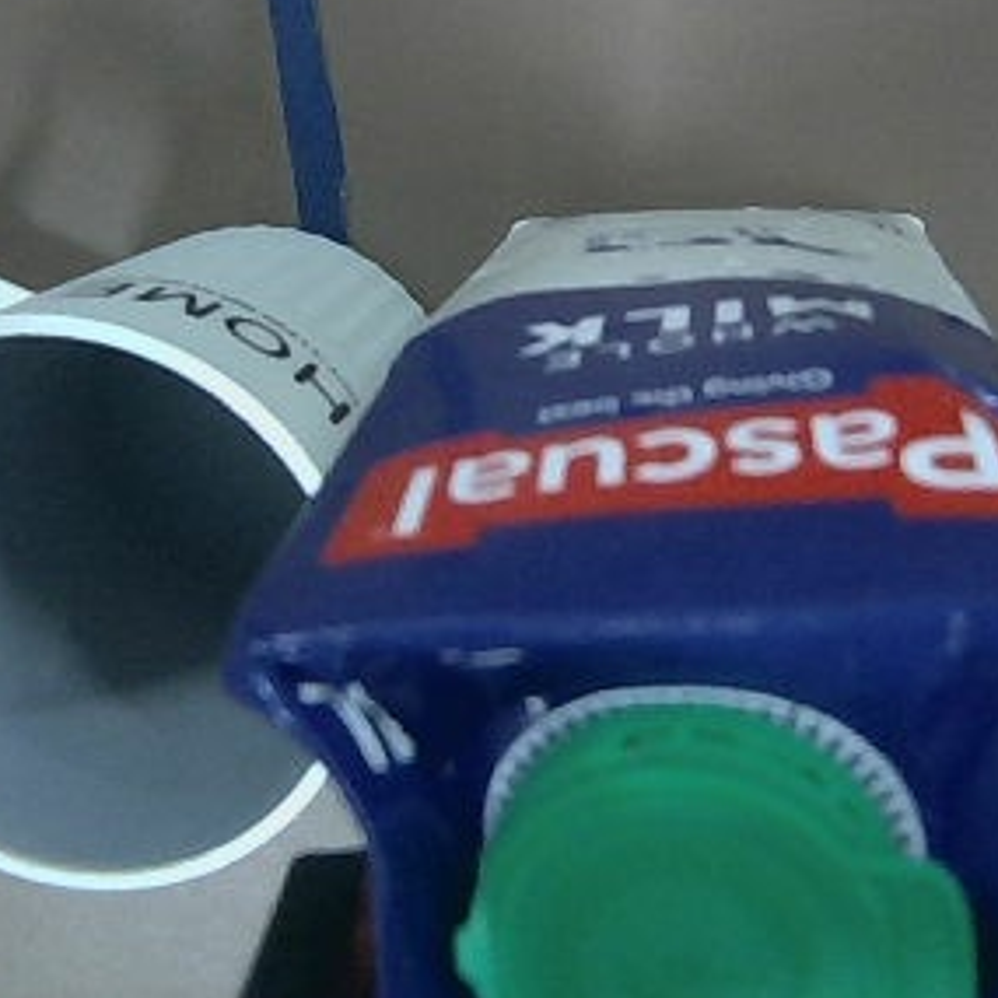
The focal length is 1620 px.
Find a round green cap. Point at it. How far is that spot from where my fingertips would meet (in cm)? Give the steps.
Where the fingertips would meet: pixel (701, 933), depth ≈ 16.0 cm
Round green cap: pixel (705, 950), depth ≈ 11.1 cm
Ahead = object depth - fingertip depth = 11.1 - 16.0 = -4.9 cm
Right of the fingertips ≈ -0.3 cm
Down from the fingertips ≈ -1.7 cm
Straight-line distance = sqrt(ahead^2 + right^2 + down^2) = sqrt((-4.9)^2 + (-0.3)^2 + (-1.7)^2) = 5.2 cm
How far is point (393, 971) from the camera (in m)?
0.120
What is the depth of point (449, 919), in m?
0.119
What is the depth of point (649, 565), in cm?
12.5
